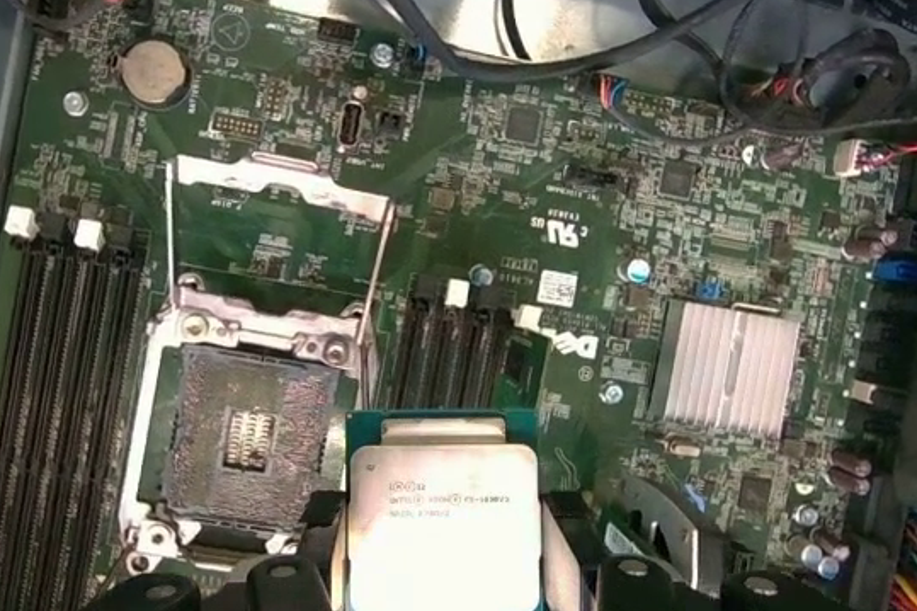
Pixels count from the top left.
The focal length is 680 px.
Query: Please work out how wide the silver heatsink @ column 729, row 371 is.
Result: 4.7 centimeters
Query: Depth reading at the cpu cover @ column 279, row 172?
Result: 22.5 centimeters
